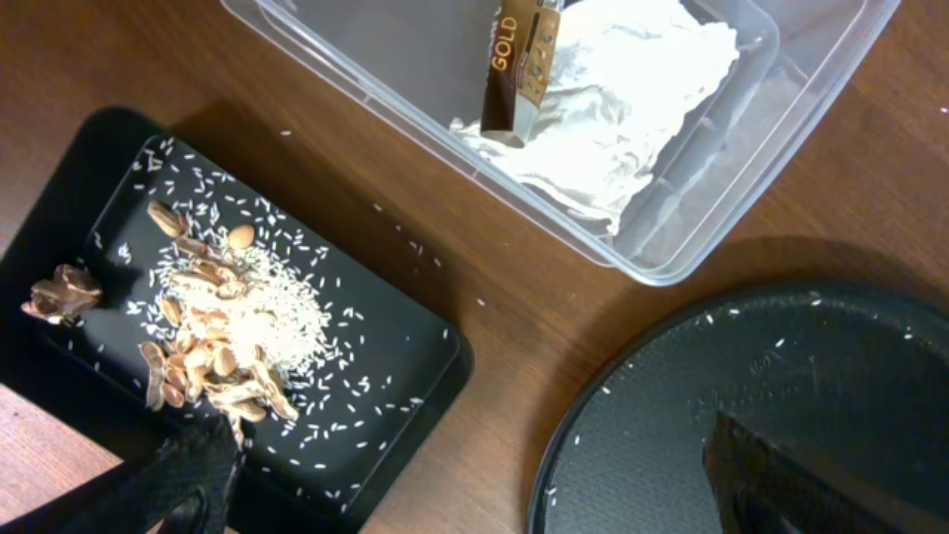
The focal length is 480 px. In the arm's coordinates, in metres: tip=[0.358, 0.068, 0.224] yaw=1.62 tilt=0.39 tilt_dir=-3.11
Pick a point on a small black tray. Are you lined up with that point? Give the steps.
Small black tray: pixel (74, 368)
Spot straight below the gripper: (472, 293)
Offset right in the picture ≈ -0.273 m
Offset up in the picture ≈ -0.053 m
Picture right, in the arm's axes = (cos(yaw), sin(yaw)) = (cos(1.62), sin(1.62)) = (-0.049, 0.999)
Picture up, in the arm's axes = (-sin(yaw), cos(yaw)) = (-0.999, -0.049)
Move = offset right × picture right + offset up × picture up = -0.273 × (-0.049, 0.999) + (-0.053) × (-0.999, -0.049) = (0.066, -0.270) m
New position = tip + move = (0.358, 0.068) + (0.066, -0.270) = (0.424, -0.202) m
Length of the move = √(0.066² + (-0.270)²) = 0.278 m
Lined up (within 0.02 m)? 0.278 ≥ 0.02, so no
